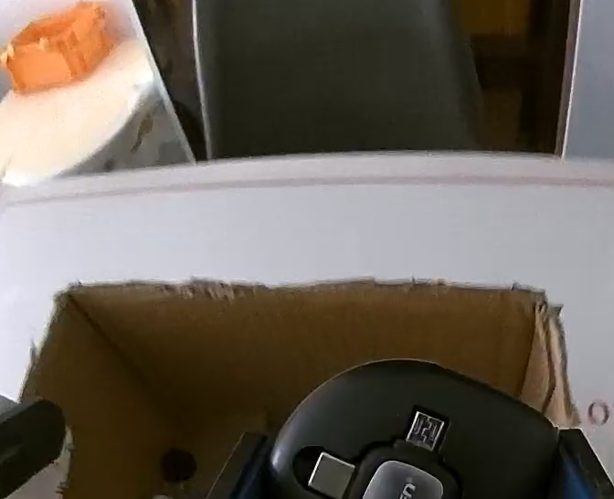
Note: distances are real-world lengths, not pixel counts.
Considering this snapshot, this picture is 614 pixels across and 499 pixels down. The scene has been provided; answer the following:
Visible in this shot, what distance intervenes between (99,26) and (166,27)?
40.8 centimetres

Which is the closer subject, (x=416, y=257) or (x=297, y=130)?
(x=416, y=257)

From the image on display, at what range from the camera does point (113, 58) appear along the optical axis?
1.42 metres

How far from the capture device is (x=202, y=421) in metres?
0.36

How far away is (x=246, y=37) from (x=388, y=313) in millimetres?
650

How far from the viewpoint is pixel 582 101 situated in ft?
2.89

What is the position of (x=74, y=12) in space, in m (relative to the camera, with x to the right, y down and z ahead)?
(-0.675, -0.664, 1.393)

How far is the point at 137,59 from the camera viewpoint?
1370mm

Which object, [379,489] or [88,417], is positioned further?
[88,417]

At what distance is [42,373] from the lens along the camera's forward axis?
248 mm

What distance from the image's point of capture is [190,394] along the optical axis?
337mm

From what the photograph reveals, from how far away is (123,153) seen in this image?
1213mm

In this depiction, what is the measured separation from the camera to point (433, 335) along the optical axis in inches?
9.50

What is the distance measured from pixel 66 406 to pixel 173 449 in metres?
0.11

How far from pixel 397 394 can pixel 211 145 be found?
31.99 inches

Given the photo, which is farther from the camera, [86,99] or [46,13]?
[46,13]

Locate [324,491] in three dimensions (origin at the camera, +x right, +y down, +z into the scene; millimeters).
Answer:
(2, 42, 92)
